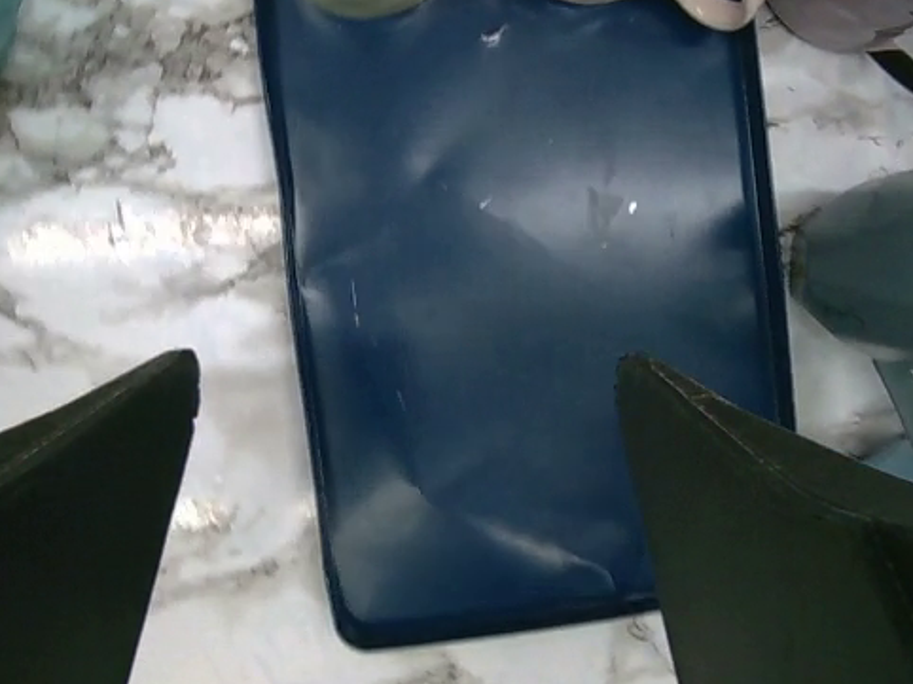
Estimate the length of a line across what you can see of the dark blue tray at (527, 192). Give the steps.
Physical span ≈ 21.8 cm
Edges: (289, 286), (775, 227)
Apparent span = √((775 − 289)² + (286 − 227)²) = 490 px
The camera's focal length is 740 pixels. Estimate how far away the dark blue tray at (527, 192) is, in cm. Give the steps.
Distance = focal length × physical span ÷ apparent span = 740 × 21.8 ÷ 490 = 32.9 cm
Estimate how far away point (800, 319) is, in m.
0.345
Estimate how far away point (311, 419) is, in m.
0.320
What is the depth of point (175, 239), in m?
0.317
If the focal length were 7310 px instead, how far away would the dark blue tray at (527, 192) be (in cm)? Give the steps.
Distance = focal length × physical span ÷ apparent span = 7310 × 21.8 ÷ 490 = 325.2 cm
